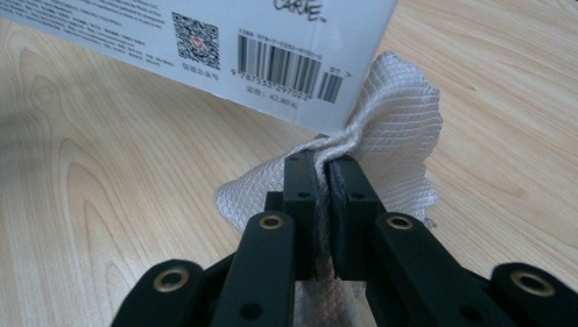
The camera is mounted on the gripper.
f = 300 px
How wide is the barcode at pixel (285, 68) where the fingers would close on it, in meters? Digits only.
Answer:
0.010
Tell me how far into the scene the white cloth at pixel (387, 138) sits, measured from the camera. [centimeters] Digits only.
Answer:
11.7
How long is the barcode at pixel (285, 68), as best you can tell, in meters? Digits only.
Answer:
0.024
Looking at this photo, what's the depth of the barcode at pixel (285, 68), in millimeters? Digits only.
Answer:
87
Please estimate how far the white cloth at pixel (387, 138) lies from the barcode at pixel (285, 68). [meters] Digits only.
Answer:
0.053
